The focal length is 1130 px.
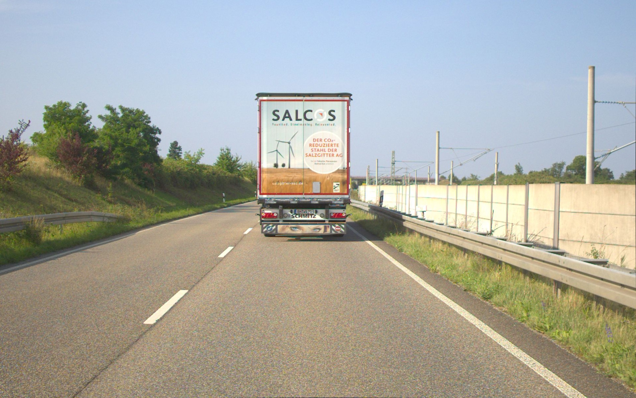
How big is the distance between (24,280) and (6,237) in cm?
513

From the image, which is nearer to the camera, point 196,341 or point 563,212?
point 196,341

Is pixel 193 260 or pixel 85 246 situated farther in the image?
pixel 85 246

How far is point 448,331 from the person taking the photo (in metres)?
12.0

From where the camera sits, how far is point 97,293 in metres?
16.4

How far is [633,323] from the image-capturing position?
11873 millimetres

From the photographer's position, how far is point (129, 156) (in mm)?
73549

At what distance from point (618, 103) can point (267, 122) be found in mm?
18468

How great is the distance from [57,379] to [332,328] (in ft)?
13.0

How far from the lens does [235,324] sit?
1254 centimetres

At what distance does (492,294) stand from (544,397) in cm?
680

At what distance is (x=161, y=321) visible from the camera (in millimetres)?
12898

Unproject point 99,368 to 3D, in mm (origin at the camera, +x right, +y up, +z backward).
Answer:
(-1818, -1445, -9546)

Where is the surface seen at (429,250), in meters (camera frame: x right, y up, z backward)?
(2.48, -1.21, -24.72)

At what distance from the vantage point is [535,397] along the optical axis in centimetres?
835

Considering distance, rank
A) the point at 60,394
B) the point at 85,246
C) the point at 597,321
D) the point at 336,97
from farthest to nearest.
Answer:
the point at 336,97
the point at 85,246
the point at 597,321
the point at 60,394

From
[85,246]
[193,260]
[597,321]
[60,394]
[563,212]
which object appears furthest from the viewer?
[563,212]

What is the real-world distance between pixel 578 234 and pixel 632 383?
32274 mm

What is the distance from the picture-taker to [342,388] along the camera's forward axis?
8.60 metres

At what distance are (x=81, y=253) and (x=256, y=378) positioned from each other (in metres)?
17.6

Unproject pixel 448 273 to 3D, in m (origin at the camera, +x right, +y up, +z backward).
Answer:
(2.26, -1.33, -19.44)

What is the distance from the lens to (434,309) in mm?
14128
